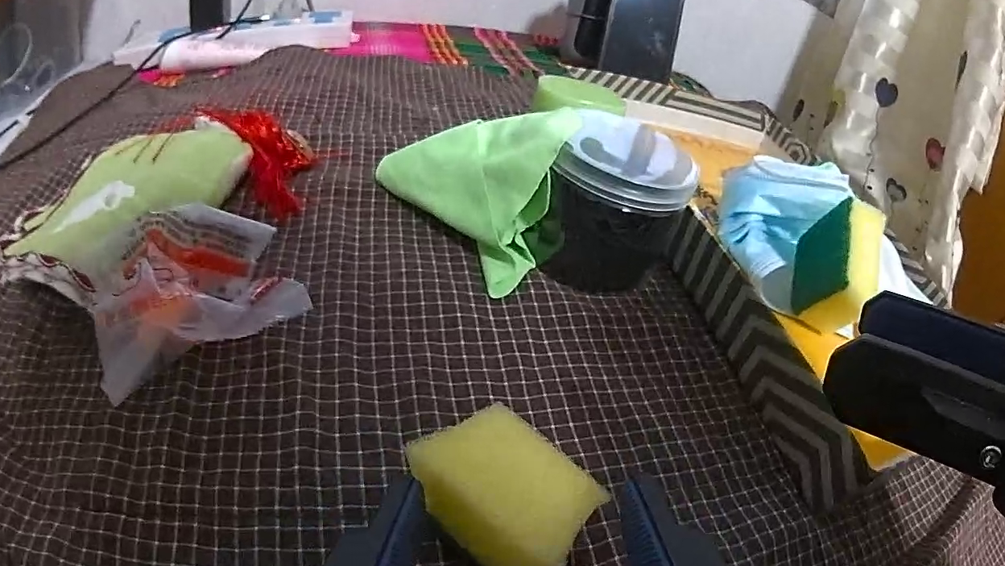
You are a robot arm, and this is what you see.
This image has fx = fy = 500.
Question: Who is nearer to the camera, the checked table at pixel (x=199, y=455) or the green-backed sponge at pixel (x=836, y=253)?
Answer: The checked table is closer.

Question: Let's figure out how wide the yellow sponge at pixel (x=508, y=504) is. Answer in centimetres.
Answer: About 4.5 centimetres, judging by the image.

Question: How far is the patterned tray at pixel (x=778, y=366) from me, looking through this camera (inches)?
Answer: 6.9 inches from the camera.

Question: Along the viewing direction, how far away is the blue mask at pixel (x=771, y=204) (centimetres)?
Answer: I'd say 24.1 centimetres.

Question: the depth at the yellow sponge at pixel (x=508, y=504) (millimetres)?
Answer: 114 millimetres or so.

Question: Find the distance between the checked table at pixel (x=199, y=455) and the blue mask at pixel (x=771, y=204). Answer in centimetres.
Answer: approx 28.9 centimetres

